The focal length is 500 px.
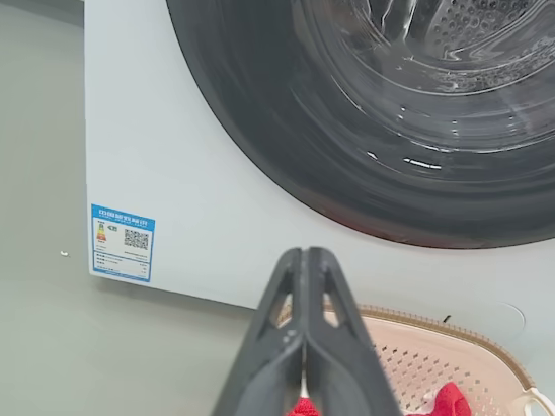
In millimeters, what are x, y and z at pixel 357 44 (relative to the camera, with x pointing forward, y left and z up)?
(434, -70, 141)

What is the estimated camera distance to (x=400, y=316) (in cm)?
48.9

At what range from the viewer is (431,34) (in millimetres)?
439

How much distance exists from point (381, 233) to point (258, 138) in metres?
0.155

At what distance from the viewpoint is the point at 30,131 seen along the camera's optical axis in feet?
2.583

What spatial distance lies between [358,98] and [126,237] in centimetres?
31.6

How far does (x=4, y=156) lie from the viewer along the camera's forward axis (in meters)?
0.729

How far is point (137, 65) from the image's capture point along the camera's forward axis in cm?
45.3

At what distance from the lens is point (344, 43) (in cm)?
43.1

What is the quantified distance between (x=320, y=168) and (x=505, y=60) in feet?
0.635

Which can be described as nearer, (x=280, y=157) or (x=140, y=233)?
(x=280, y=157)

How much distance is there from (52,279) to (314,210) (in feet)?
1.102

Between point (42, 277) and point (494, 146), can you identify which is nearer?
point (494, 146)

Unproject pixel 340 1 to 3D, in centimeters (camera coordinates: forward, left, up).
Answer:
(41.5, -5.3, 17.0)

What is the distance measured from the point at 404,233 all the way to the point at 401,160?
0.251 ft

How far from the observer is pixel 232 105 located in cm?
43.8

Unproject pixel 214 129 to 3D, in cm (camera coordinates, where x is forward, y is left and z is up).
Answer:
(48.1, 5.9, 7.5)

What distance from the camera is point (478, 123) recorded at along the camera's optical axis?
0.455 metres

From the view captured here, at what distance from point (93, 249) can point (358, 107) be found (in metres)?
0.362

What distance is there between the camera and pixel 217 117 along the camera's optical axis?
0.455 meters

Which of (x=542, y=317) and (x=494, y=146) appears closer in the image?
(x=494, y=146)
